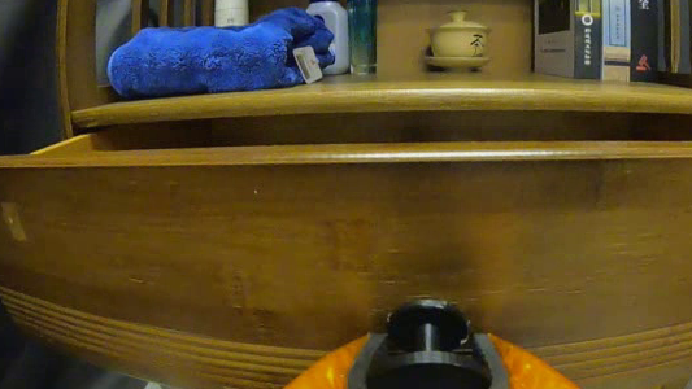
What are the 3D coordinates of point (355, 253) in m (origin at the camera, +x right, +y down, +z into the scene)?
(0.003, 0.024, 0.152)

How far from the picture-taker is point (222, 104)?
0.893 ft

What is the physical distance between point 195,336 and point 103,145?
204 millimetres

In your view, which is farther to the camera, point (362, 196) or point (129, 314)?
point (129, 314)

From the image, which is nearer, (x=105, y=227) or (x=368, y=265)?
(x=368, y=265)

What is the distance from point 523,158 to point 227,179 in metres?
0.10

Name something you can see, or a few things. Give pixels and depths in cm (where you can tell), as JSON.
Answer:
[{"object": "wooden countertop", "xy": [421, 99], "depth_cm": 24.8}, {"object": "round black drawer knob", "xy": [427, 355]}, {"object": "wide brown wooden drawer", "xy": [421, 237], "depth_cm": 14.4}, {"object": "slim teal bottle", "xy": [362, 22], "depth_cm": 49.1}, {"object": "folded blue towel", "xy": [218, 57], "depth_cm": 29.4}, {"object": "small beige lidded ceramic pot", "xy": [460, 42], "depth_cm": 47.4}]

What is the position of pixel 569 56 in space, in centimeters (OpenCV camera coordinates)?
(23.6, -17.4, 39.1)

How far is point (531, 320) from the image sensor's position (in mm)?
150

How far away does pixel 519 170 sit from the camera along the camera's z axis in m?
0.13

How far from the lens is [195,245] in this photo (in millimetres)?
166

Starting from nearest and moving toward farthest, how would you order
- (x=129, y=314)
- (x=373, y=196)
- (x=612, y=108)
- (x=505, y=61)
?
(x=373, y=196)
(x=129, y=314)
(x=612, y=108)
(x=505, y=61)

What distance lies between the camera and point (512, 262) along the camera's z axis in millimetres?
143

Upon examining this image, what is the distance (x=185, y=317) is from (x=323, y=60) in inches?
12.90

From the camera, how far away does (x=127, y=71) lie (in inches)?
12.21

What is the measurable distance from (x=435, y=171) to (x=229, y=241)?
0.08 metres

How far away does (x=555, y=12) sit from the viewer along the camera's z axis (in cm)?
41.9

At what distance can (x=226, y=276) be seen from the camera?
0.550ft
